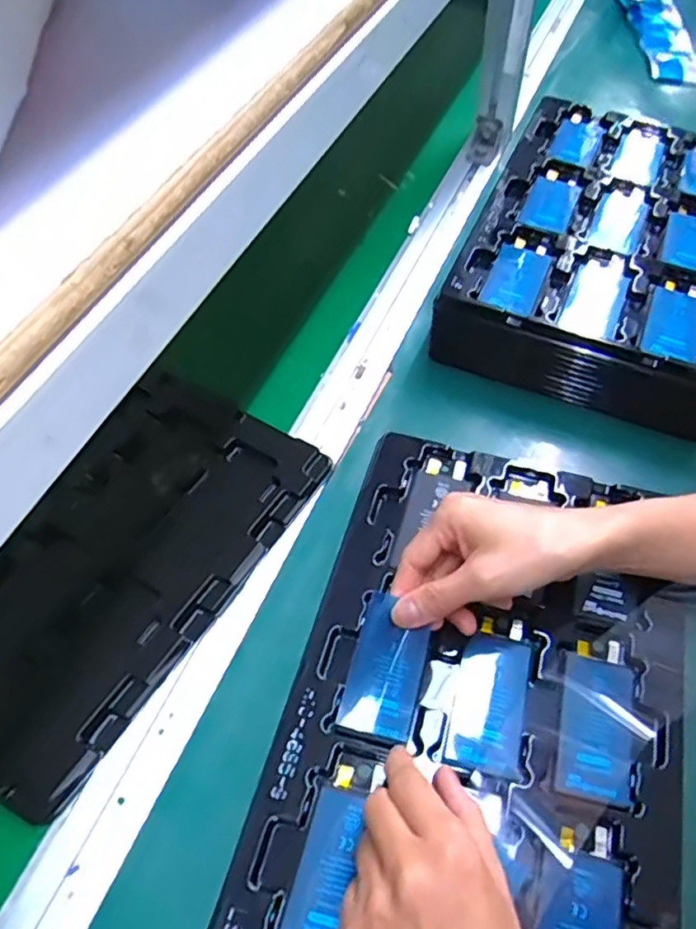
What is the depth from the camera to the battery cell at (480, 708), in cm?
38.3
